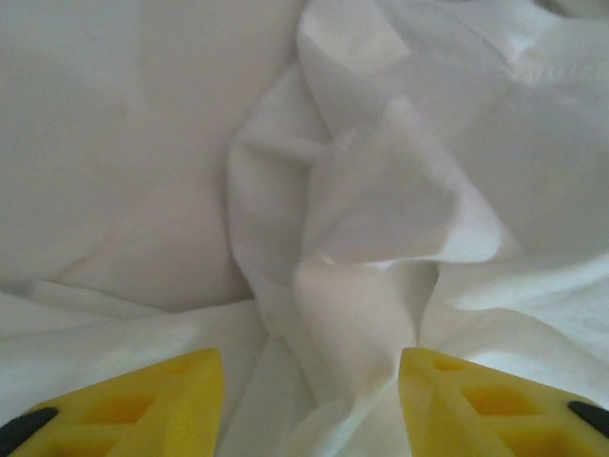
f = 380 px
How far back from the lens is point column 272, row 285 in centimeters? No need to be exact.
I'd say 13 cm.

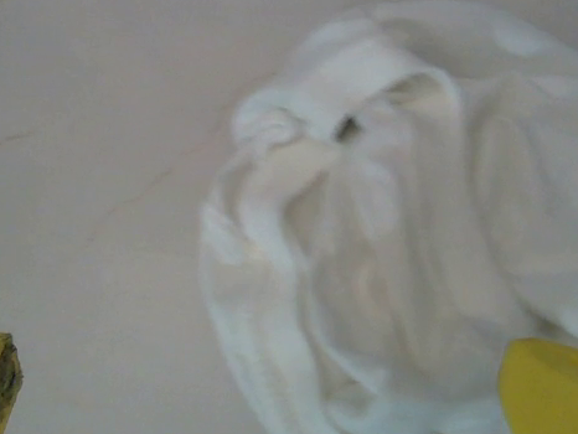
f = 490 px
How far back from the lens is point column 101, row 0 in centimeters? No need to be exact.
I'd say 37 cm.

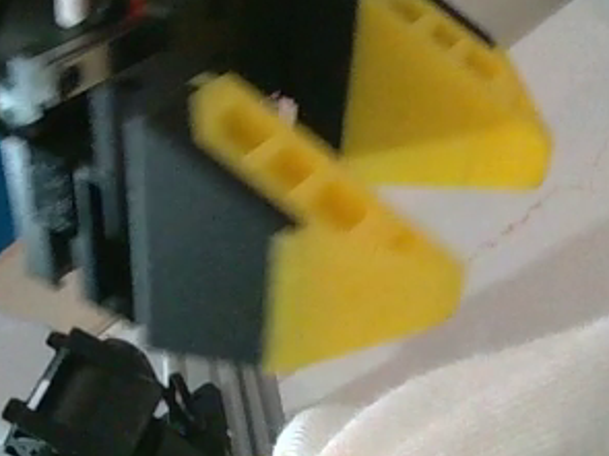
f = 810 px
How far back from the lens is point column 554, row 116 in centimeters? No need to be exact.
I'd say 58 cm.

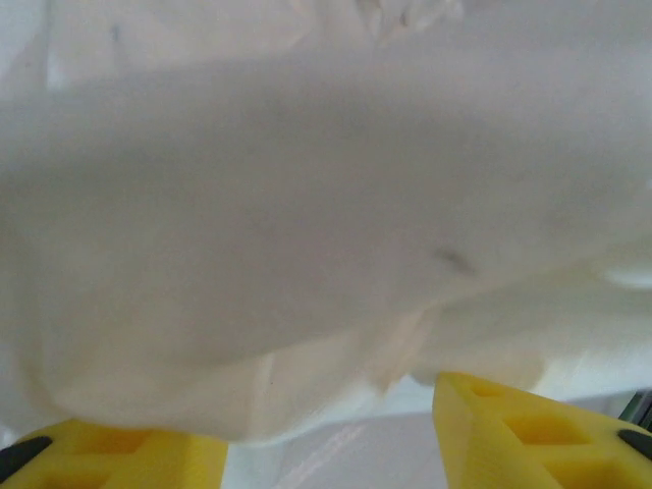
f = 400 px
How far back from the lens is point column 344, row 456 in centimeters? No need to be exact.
I'd say 21 cm.

